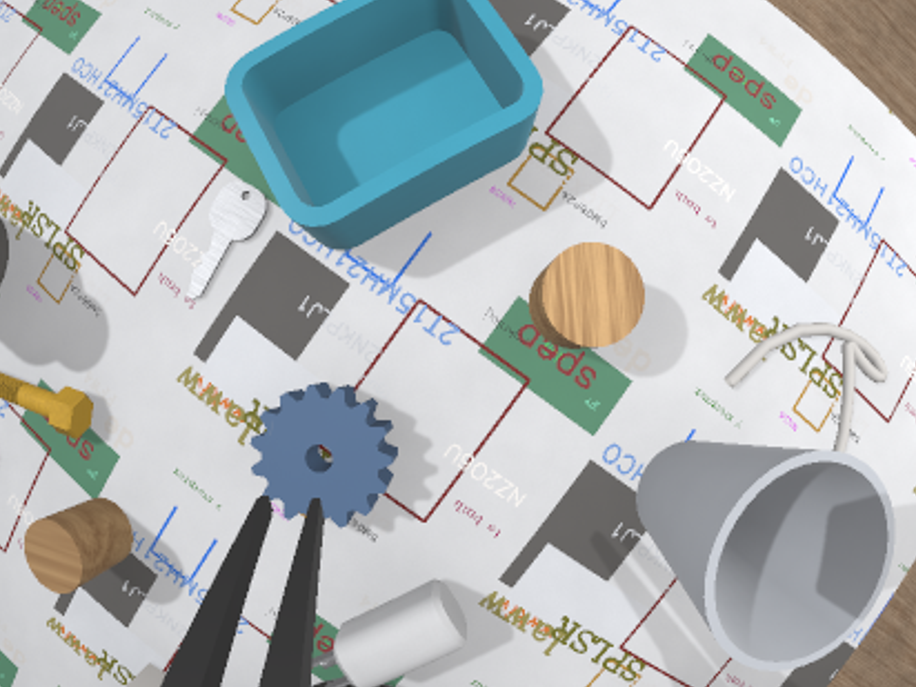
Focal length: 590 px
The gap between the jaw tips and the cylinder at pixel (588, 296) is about 12 cm.
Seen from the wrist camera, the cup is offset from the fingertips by 15 cm right.
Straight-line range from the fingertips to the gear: 10 cm.
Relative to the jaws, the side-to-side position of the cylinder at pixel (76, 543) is 12 cm left.
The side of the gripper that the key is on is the left.
